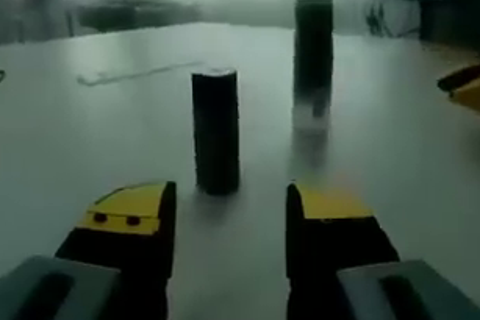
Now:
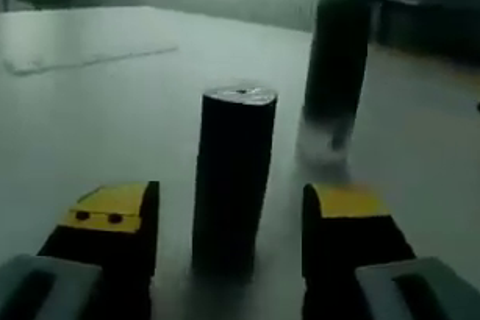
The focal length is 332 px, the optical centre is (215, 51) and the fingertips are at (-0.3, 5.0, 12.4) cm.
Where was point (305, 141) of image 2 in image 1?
[295, 117]
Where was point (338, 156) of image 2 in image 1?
[319, 126]
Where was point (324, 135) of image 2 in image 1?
[306, 106]
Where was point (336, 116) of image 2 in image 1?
[314, 91]
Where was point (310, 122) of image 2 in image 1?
[297, 101]
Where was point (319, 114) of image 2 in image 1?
[302, 94]
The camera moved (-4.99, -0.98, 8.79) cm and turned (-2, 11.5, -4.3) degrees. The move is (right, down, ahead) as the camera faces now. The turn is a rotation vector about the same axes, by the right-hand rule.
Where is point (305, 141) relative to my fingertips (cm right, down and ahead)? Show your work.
Match in image 1: (295, 117)
Lens distortion: small
Corrected for the turn = (295, 117) rotated by (2, -11.5, 4.3) degrees = (222, 107)
Shift in x = 222 - 305 = -83 px
Pixels from centre = 222 - 215 = 7 px
Depth = (focal length * move right - pixels from centre * move ahead) / shift = (332 * (-4.99) - 7 * 8.79) / (-83) = (-1656.68 - 61.53) / (-83) = -1718.21 / (-83) = 20.7 cm
Right of the camera ≈ 6.0 cm
Down from the camera ≈ 6.0 cm
From the fingertips = (right, down, depth) - fingertips = (6.0, 6.0, 20.7) - (-0.3, 5.0, 12.4) = (6.3, 1.0, 8.3) cm
Is that point where the fingertips would close? no
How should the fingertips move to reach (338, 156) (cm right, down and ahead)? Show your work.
Match in image 1: (319, 126)
Lens distortion: noticeable, but triangulation still works here
Corrected for the turn = (319, 126) rotated by (2, -11.5, 4.3) degrees = (244, 116)
Shift in x = 244 - 338 = -94 px
Pixels from centre = 244 - 215 = 29 px
Depth = (focal length * move right - pixels from centre * move ahead) / shift = (332 * (-4.99) - 29 * 8.79) / (-94) = (-1656.68 - 254.91) / (-94) = -1911.59 / (-94) = 20.3 cm
Right of the camera ≈ 8.3 cm
Down from the camera ≈ 7.1 cm
From the fingertips = (right, down, depth) - fingertips = (8.3, 7.1, 20.3) - (-0.3, 5.0, 12.4) = (8.6, 2.1, 7.9) cm
Is that point where the fingertips would close? no
